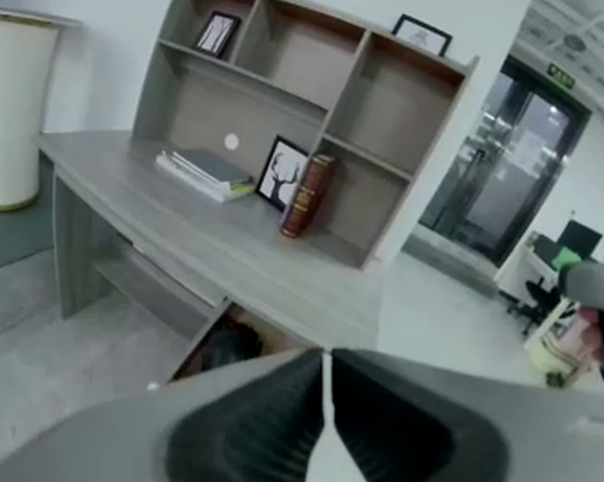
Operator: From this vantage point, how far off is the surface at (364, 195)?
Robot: ~34 in
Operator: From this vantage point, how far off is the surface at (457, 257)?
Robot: ~152 in
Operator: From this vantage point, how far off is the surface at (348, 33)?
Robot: ~26 in
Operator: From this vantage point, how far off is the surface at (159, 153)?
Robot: ~35 in
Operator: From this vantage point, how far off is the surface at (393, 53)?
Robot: ~26 in
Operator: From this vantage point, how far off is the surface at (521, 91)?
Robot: ~113 in
